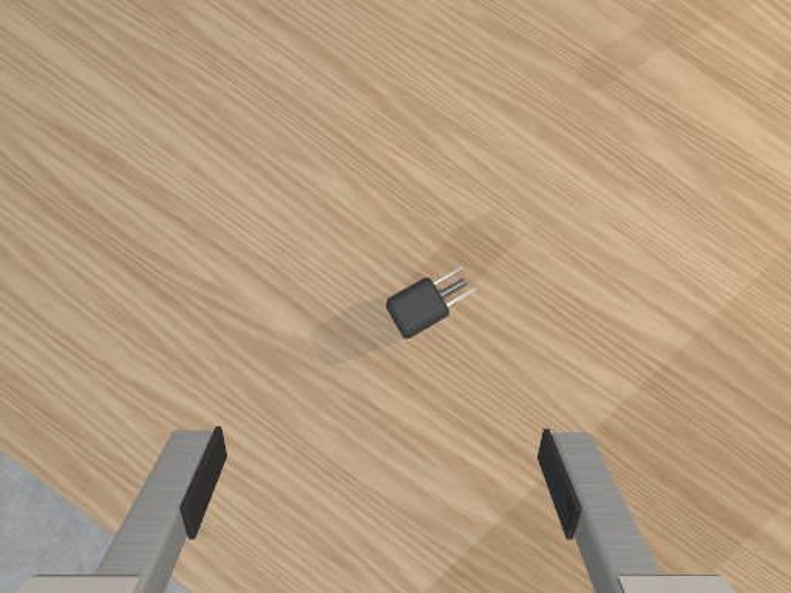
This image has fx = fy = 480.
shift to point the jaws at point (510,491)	6.7 centimeters right; 11.7 centimeters down
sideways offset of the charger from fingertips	1.8 centimeters right
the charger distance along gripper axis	10.4 centimeters
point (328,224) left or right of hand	Left
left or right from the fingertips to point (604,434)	Right
